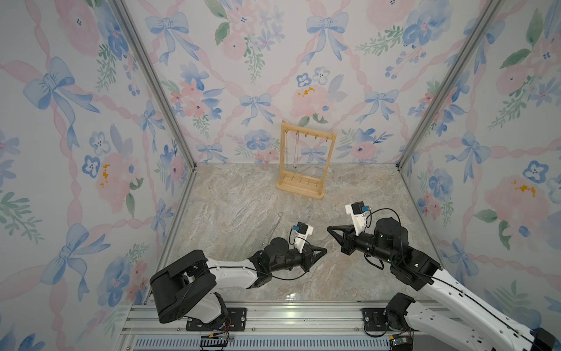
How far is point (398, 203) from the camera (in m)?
1.070
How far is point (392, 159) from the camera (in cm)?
125.9
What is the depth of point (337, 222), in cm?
100.7
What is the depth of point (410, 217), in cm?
102.2
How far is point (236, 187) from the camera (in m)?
1.132
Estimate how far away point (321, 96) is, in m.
0.961
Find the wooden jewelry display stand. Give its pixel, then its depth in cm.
(292, 183), 110.7 cm
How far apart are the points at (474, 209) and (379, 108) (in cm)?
55.1
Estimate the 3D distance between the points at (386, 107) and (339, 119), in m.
0.210
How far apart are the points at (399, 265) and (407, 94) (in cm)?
76.9
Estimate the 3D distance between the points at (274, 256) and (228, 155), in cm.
77.1
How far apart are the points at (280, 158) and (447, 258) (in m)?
0.827
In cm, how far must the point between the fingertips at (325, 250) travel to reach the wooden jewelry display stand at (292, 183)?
43.9
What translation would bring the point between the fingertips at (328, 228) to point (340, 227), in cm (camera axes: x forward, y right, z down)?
-4.4, 2.7, -1.1
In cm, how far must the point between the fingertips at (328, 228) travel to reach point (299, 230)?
9.4
